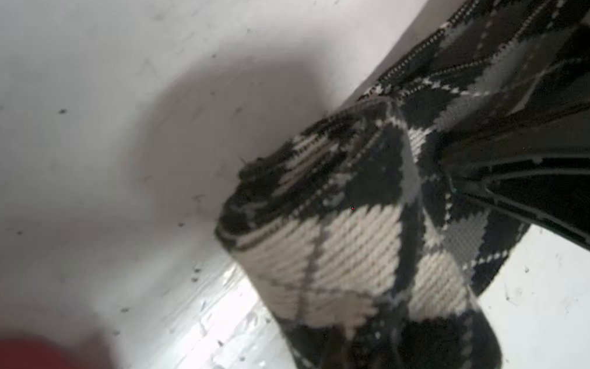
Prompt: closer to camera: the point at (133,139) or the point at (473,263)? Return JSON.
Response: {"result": "point at (133,139)"}

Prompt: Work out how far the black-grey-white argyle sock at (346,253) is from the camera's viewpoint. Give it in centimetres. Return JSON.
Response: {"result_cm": 8.4}

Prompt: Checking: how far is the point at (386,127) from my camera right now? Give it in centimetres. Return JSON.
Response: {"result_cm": 8.5}

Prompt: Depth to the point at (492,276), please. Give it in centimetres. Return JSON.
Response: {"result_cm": 14.6}

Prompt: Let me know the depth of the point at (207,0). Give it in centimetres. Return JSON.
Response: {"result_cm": 9.9}

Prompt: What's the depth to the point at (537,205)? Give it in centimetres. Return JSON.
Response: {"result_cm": 11.6}

